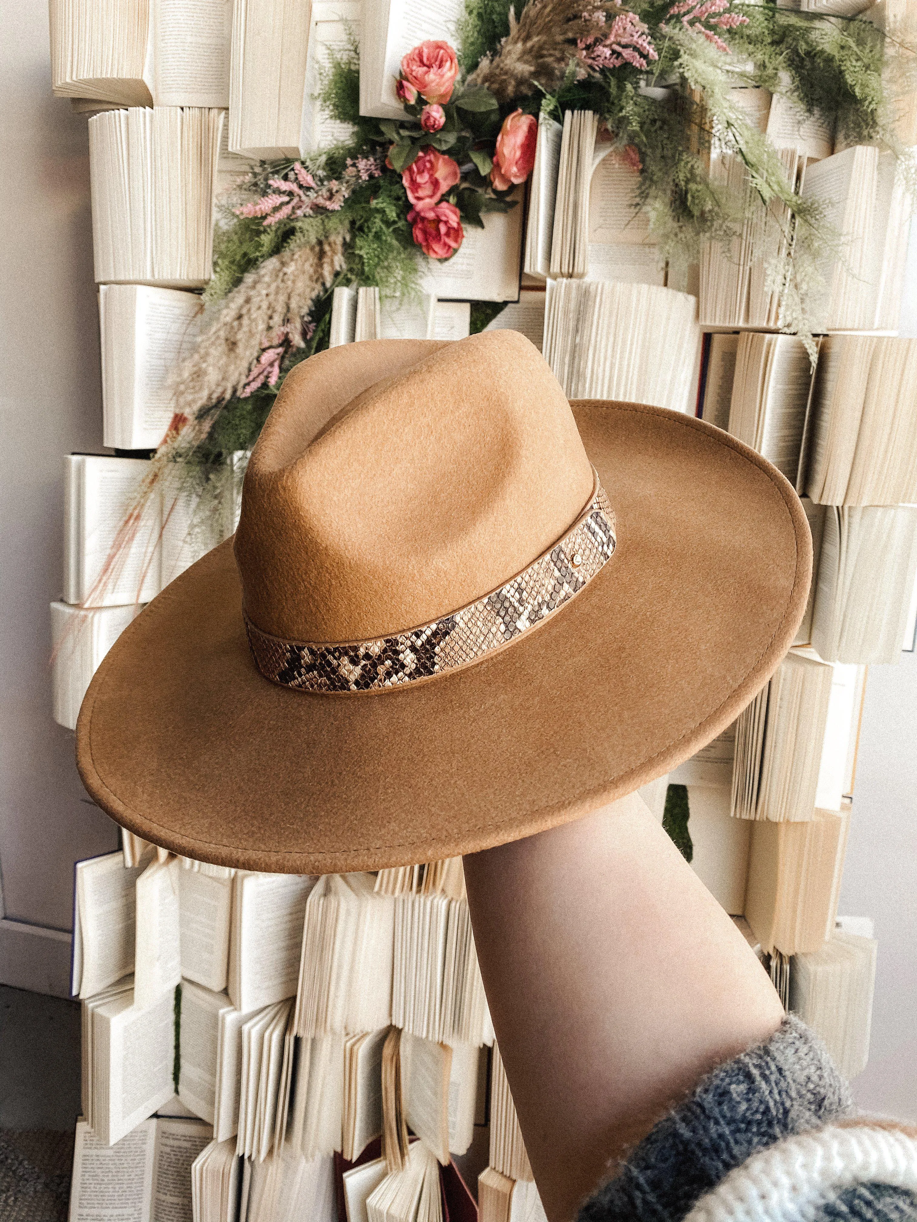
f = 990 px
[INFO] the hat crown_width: 164 millimetres
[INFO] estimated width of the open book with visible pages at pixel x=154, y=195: 123 millimetres
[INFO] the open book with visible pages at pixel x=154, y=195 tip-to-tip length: 180 millimetres
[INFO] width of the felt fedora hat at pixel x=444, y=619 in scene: 295 millimetres
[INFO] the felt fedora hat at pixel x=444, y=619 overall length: 432 millimetres
